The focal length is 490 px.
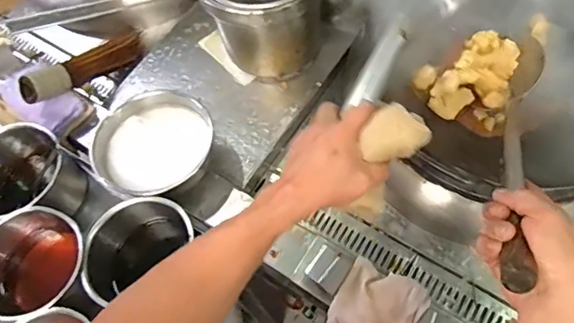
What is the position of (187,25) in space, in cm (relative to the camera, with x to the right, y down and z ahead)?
(-20.0, -27.8, 100.3)

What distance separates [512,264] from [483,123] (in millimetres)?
389

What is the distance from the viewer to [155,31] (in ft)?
3.473

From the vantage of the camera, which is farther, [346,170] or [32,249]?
[32,249]

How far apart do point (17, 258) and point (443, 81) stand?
0.695m

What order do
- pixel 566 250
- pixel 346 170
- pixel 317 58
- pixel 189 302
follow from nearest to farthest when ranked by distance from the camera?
pixel 566 250, pixel 189 302, pixel 346 170, pixel 317 58

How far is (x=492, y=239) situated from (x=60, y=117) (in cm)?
74.7

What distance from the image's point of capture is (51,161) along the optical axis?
2.582 ft

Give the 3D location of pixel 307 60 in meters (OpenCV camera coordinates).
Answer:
(0.041, -0.195, 0.928)

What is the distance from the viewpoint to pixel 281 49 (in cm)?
85.6

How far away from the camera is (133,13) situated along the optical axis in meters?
1.034

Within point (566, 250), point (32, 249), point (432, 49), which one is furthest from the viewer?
point (32, 249)

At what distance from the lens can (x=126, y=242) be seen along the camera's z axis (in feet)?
2.577

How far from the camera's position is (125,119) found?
0.830 metres

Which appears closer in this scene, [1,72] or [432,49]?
[432,49]

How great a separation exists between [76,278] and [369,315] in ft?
1.320

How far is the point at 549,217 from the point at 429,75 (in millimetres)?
376

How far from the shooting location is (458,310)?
2.422 feet

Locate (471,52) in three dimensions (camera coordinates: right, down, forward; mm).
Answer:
(279, -164, 713)

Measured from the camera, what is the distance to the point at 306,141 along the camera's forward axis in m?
0.502

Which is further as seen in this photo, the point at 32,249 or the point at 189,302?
the point at 32,249

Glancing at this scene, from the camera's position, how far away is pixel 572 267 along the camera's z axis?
1.228 ft

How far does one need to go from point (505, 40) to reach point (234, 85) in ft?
1.567
